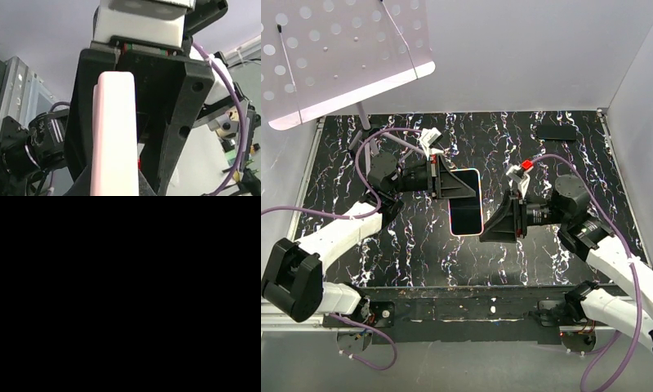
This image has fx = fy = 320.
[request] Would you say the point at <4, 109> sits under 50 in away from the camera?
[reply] yes
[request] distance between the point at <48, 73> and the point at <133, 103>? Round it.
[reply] roughly 29 in
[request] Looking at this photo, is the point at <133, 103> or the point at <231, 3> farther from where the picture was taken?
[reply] the point at <231, 3>
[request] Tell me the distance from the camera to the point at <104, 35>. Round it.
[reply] roughly 8 in
